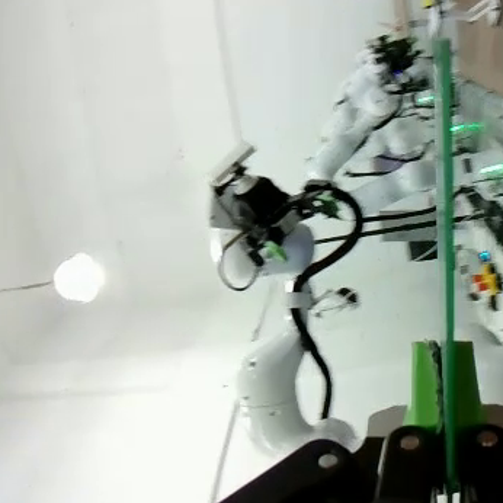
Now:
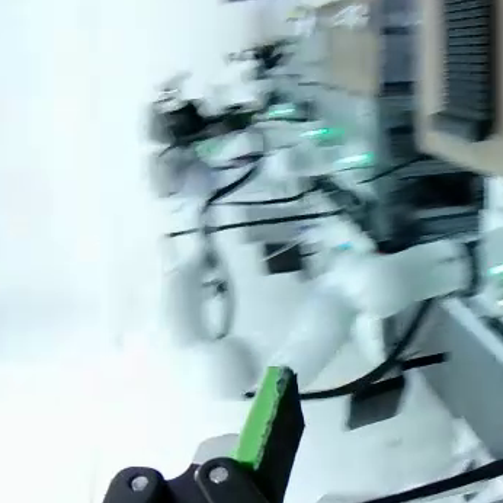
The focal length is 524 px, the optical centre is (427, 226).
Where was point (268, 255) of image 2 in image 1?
[413, 240]
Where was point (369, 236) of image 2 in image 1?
out of view
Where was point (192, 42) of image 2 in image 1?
[327, 26]
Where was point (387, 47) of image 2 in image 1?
out of view
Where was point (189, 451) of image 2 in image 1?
hidden
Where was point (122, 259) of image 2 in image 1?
hidden
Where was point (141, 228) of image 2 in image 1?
hidden
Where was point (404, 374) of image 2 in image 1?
out of view
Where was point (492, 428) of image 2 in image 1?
out of view
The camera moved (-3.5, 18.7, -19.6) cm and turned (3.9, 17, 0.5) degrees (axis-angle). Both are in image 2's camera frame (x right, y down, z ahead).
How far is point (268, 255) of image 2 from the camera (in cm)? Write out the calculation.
Match in image 1: (413, 240)
Lens distortion: too large to triangulate
Depth by eye ≈ 469.9 cm
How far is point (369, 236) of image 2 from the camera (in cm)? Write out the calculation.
Match in image 1: out of view, so can't triangulate
Depth by eye ≈ 216.0 cm
